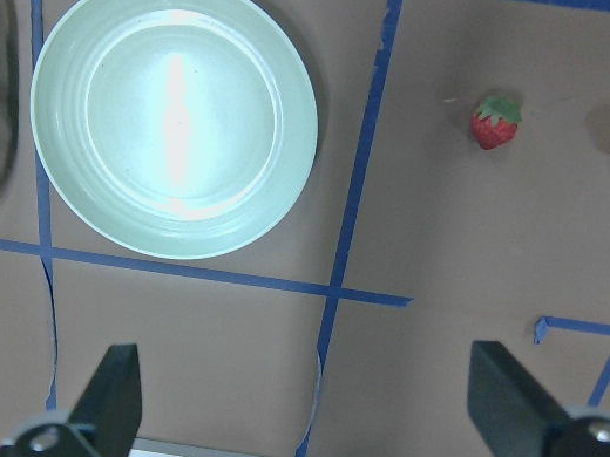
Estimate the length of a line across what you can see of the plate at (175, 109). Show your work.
Real span ≈ 19.3 cm
Opposite edges: (31, 116), (316, 116)
Apparent span = 316 - 31 = 285 px
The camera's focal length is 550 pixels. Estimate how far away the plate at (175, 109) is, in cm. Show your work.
Depth = focal length · real span / apparent span = 550 · 19.3 / 285 = 37.2 cm
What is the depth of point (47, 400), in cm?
51.1
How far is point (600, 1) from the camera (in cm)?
34.5
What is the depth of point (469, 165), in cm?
39.4
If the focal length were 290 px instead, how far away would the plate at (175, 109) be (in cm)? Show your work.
Depth = focal length · real span / apparent span = 290 · 19.3 / 285 = 19.6 cm
